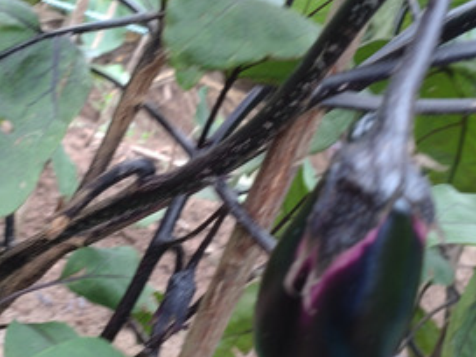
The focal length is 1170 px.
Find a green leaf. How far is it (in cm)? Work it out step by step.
Location: (228, 23)
Endpoints: (168, 9), (310, 44)
Size in pixels = √((310 − 168)² + (44 − 9)²) = 146 px
Real size ≈ 6.3 cm
Distance = focal length × real size ÷ size in pixels = 1170 × 6.3 ÷ 146 = 50.5 cm
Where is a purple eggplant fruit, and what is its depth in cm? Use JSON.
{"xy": [356, 247], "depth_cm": 42.7}
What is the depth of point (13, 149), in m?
0.61
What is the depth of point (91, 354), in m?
0.63
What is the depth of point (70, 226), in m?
0.64
